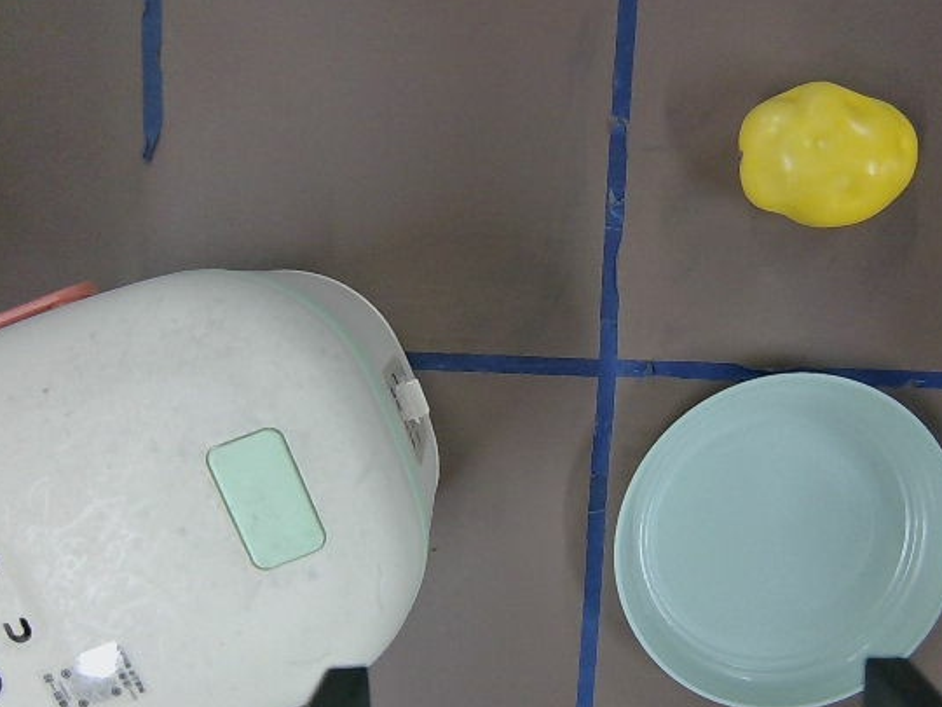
**Question:** Determine the physical width of the button.
**Answer:** 2.6 cm

**Question:** How long is the button?
**Answer:** 4.6 cm

